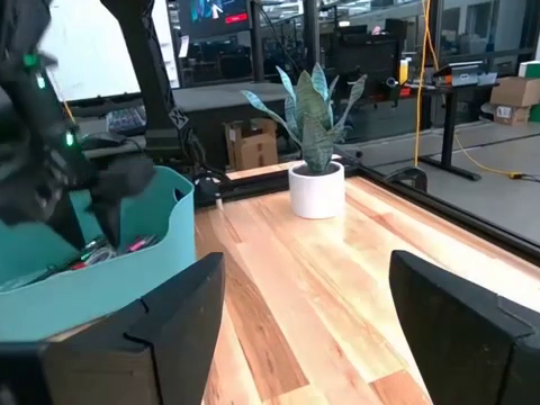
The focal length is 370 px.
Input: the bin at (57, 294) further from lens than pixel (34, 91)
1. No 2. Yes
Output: 2
